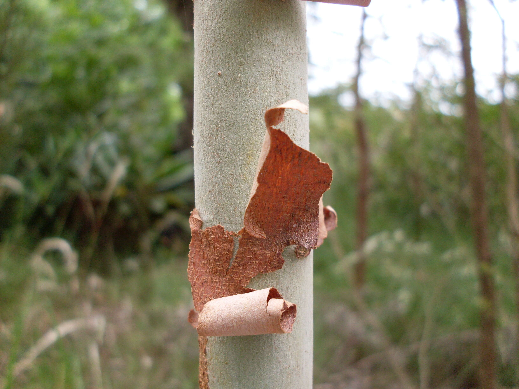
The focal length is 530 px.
Tell me the distance from the camera to the reddish brown bark flake near (x=263, y=218). Answer in millimetres.
Answer: 355
Tell me how wide the brown bark piece at top near (x=286, y=187) is. Answer in millimetres.
Answer: 51
What is the longest dimension of the curled bark roll near (x=245, y=315) (millimetres)?
Answer: 69
Would the reddish brown bark flake near (x=263, y=218) go between two walls 100 millimetres apart?
Answer: yes
